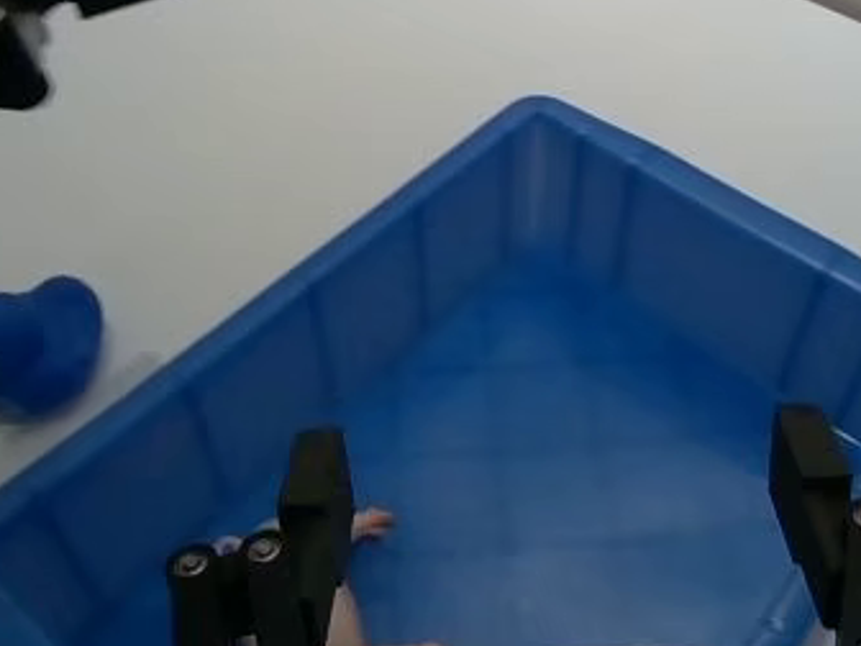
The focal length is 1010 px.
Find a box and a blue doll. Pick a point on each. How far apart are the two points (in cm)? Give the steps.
Box: at (613, 239), depth ≈ 38.0 cm
Blue doll: at (32, 344), depth ≈ 33.9 cm
Offset in the image plane ≈ 20.2 cm
Depth offset = 38.0 - 33.9 = 4.1 cm
Distance = √(offset in the image plane² + depth offset²) = √(20.2² + 4.1²) = 20.6 cm
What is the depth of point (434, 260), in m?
0.360
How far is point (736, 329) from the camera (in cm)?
36.0
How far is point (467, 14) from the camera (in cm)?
53.2
